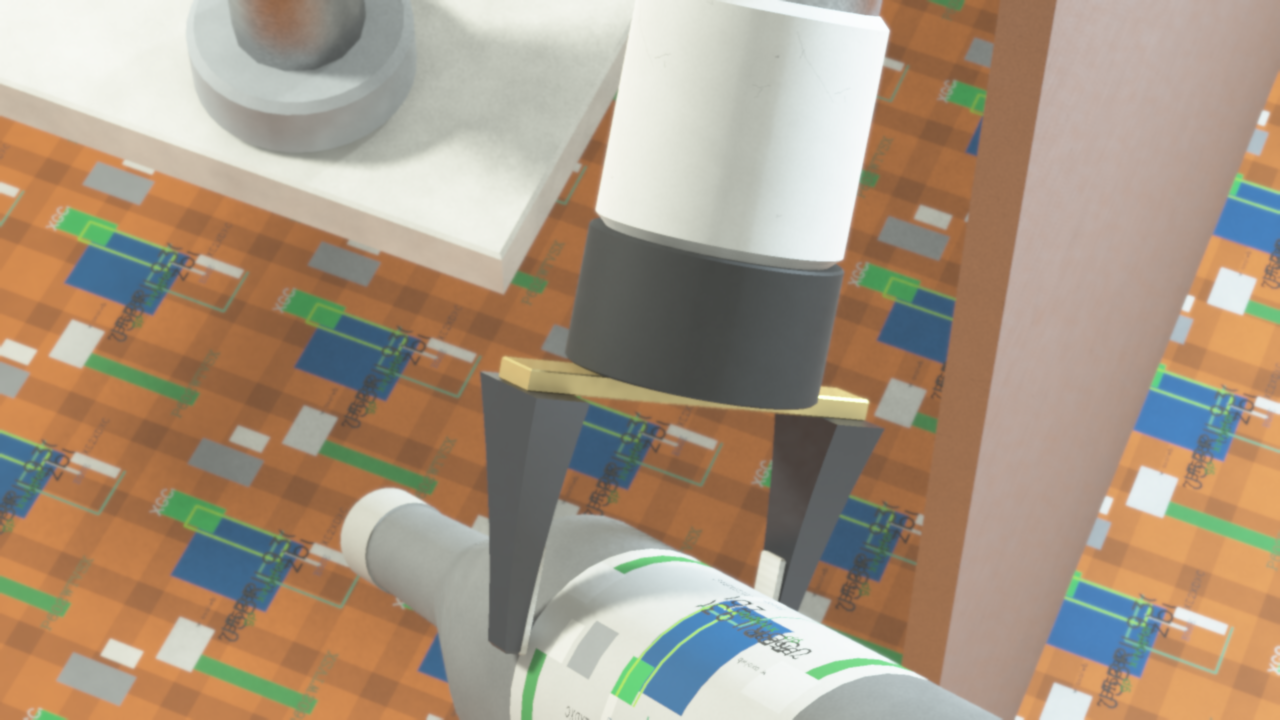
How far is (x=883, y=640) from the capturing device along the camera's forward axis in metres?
2.07

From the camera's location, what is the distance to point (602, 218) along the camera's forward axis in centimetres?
83.4

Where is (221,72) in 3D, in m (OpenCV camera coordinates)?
(-0.187, -0.128, 1.401)

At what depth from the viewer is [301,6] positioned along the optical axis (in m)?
1.37

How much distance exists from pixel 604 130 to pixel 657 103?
1498 millimetres

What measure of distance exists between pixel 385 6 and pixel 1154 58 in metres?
0.36

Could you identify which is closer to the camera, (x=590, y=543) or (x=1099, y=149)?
(x=590, y=543)

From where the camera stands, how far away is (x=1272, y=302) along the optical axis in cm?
222.2

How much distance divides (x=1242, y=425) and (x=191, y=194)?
2.510 feet

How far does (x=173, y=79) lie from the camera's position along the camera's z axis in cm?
144.4

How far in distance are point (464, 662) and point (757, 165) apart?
0.16 m

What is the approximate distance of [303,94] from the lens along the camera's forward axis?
1.39 metres

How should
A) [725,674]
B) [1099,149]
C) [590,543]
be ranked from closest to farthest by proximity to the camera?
[725,674] < [590,543] < [1099,149]

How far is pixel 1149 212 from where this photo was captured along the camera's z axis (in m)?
1.72

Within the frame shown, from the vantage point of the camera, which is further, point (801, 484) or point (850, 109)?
point (801, 484)

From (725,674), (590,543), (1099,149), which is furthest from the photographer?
(1099,149)

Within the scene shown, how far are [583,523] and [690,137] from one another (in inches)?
4.94

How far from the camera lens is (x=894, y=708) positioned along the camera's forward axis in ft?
2.43

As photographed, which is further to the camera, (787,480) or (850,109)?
(787,480)

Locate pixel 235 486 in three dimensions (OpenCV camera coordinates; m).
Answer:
(-0.275, 0.086, 2.133)

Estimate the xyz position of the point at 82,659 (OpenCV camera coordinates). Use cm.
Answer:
(-36.5, 19.6, 205.8)

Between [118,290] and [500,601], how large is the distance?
1438 mm

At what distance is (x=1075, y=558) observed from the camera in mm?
2059
